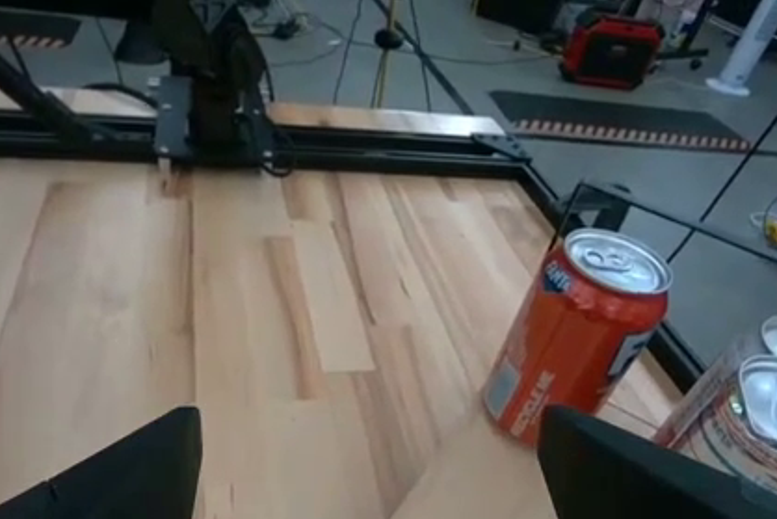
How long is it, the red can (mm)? Approx. 128 millimetres.
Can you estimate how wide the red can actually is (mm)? Approx. 62 millimetres.
